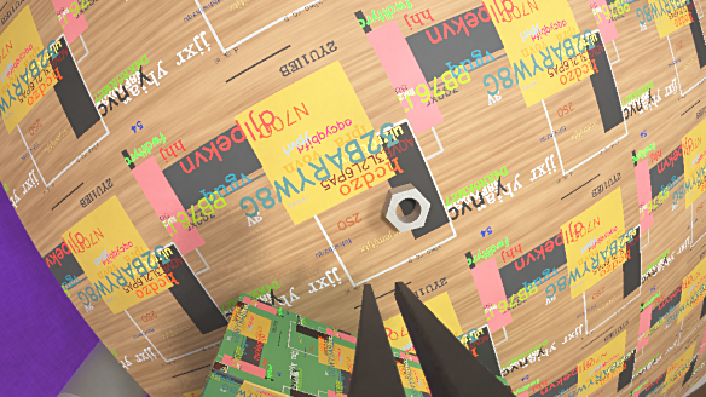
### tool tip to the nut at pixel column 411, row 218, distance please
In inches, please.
roughly 5.0in

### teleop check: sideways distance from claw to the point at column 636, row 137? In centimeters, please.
Estimate: 24.9cm to the right.

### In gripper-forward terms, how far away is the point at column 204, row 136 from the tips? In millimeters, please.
I'd say 126mm.

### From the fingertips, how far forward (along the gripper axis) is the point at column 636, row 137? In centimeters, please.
Approximately 12.1cm.

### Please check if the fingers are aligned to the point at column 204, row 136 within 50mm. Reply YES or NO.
NO

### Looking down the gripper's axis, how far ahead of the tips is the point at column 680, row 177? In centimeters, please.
The point at column 680, row 177: 12.0cm.

